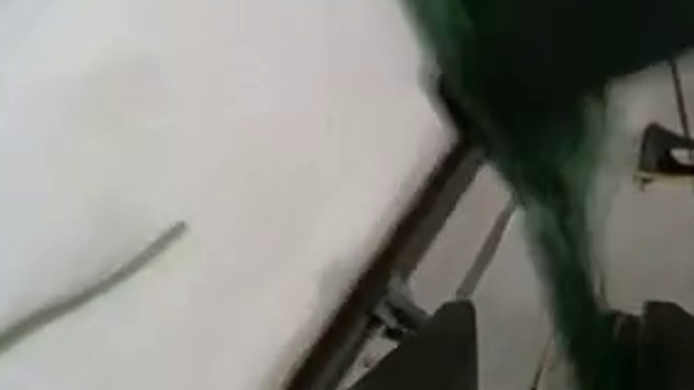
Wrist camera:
### What's the depth to pixel (x=182, y=87)?
about 36.1 cm

### which of pixel (x=332, y=273) and pixel (x=42, y=155) does the camera see from farther away
pixel (x=332, y=273)

### Need depth of pixel (x=182, y=369) from the camera.
about 38.1 cm

### Please tell me the depth of pixel (x=582, y=13) as seen from the camera.
about 10.5 cm

